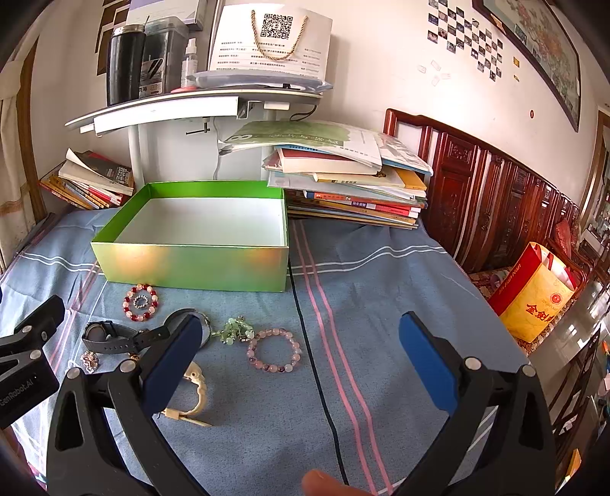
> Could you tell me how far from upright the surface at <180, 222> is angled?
88°
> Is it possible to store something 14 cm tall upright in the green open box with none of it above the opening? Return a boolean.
false
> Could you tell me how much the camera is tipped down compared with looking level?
36°
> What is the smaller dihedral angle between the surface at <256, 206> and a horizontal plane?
63°
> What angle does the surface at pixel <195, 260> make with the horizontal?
89°
